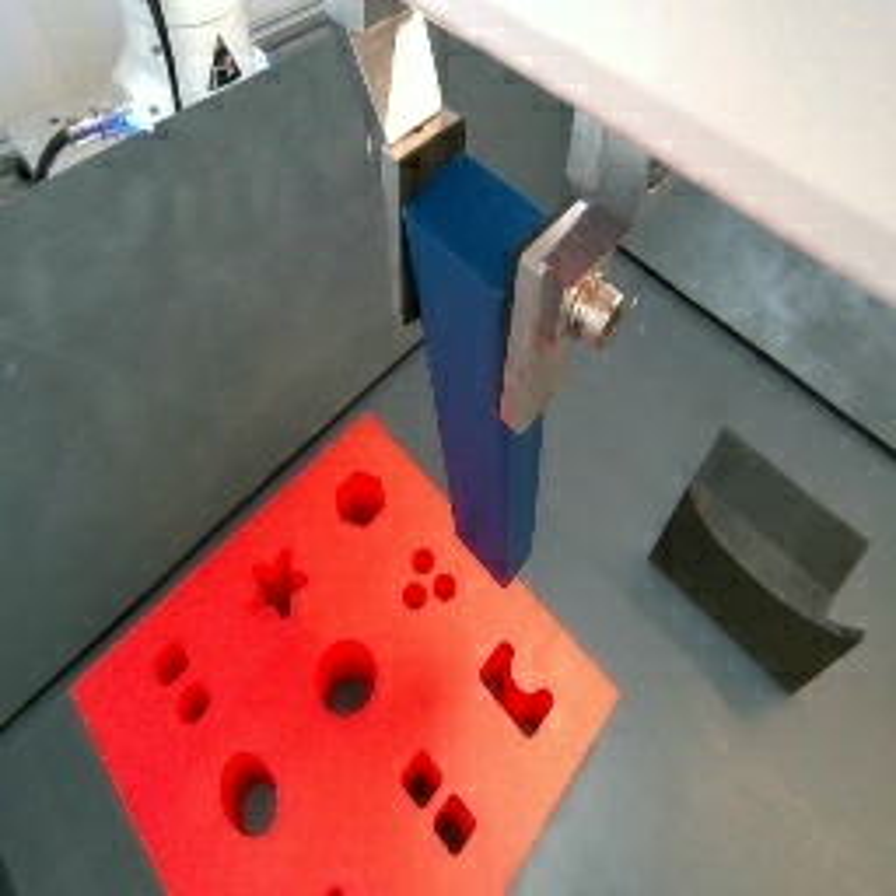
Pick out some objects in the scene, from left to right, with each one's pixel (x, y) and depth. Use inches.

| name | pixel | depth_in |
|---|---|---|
| red board with holes | [341, 701] | 14.1 |
| black curved block | [754, 551] | 16.9 |

